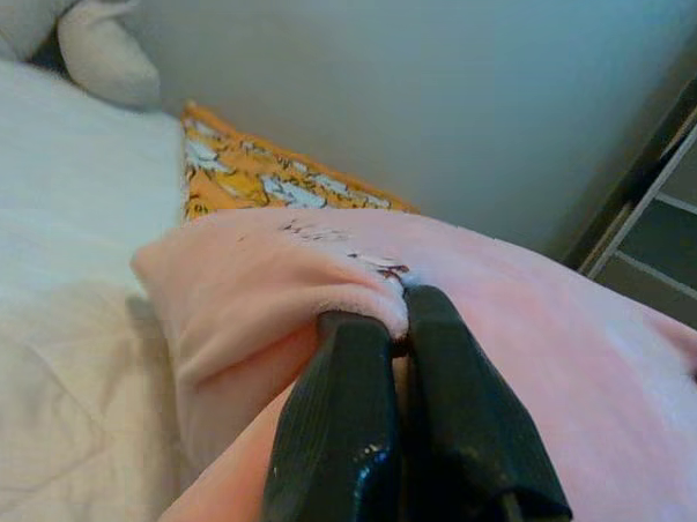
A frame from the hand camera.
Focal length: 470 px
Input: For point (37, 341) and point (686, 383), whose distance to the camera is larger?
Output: point (37, 341)
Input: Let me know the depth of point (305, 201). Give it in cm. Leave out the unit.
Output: 96.2
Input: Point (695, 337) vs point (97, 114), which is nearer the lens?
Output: point (695, 337)
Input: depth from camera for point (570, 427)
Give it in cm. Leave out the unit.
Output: 10.2
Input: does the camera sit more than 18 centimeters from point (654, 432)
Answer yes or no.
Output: No
